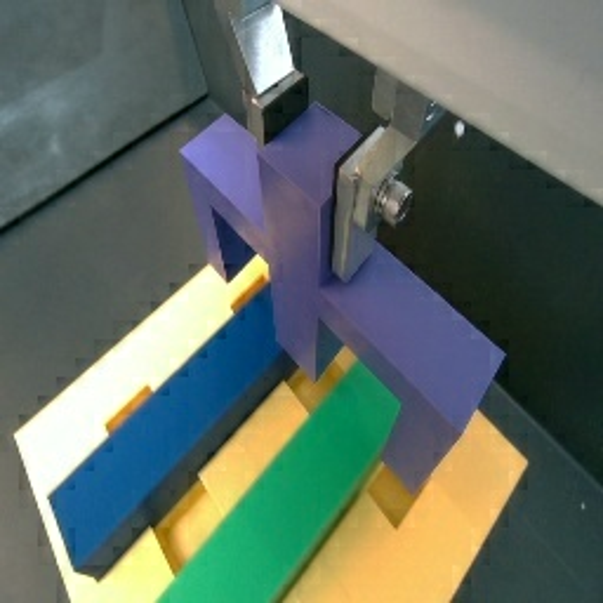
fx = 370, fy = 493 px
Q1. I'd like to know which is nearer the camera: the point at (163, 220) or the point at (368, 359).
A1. point at (368, 359)

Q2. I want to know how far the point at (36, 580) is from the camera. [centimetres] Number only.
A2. 24.8

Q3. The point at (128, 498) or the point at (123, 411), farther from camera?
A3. point at (123, 411)

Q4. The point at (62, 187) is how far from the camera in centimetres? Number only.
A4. 41.2

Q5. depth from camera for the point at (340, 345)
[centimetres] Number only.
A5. 20.4

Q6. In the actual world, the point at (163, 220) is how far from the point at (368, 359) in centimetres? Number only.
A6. 30.8

